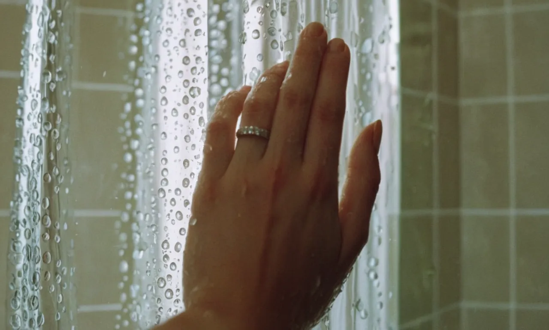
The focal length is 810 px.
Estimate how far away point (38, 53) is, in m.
0.56
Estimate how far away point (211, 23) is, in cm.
54.2
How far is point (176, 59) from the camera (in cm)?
53.9
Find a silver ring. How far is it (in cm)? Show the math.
Location: (253, 132)
Endpoints: (236, 131), (270, 133)
Apparent span = sqrt((270 - 236)^2 + (133 - 131)^2) = 34 px
Actual span: about 1.9 cm
Distance = focal length * actual span / apparent span = 810 * 1.9 / 34 = 45.3 cm
